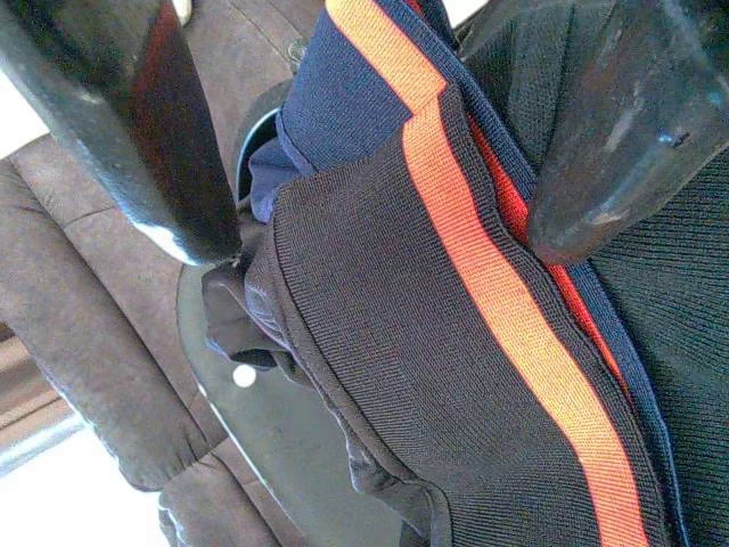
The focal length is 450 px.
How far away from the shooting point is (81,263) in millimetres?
1004

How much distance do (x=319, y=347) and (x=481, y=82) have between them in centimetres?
8.1

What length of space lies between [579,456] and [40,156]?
1.250 m

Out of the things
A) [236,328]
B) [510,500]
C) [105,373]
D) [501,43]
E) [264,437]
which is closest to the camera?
[501,43]

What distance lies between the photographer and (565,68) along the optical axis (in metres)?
0.090

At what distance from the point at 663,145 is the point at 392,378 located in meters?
0.086

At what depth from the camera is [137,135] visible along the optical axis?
0.197ft

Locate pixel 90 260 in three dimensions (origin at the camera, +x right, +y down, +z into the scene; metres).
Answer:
(-0.604, -0.037, 0.996)

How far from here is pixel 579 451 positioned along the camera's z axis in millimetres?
108

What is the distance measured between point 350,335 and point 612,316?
2.56 inches

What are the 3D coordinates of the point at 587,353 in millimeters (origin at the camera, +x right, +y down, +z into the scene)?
(50, 17, 101)

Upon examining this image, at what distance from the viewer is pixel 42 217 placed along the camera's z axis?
3.327 ft

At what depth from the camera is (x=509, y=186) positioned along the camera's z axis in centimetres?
9.7

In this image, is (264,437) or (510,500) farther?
(264,437)

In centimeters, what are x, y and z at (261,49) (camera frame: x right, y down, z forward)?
(-15.5, -34.2, 68.1)

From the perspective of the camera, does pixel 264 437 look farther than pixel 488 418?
Yes

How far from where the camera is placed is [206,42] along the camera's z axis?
0.723 m

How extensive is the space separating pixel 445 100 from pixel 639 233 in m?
0.049

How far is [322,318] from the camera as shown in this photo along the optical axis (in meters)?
0.129

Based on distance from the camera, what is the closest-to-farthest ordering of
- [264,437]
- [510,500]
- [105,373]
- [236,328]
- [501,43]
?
[501,43] → [510,500] → [236,328] → [264,437] → [105,373]

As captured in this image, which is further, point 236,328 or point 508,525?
point 236,328

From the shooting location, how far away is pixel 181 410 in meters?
0.961

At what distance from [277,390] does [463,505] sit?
297 millimetres
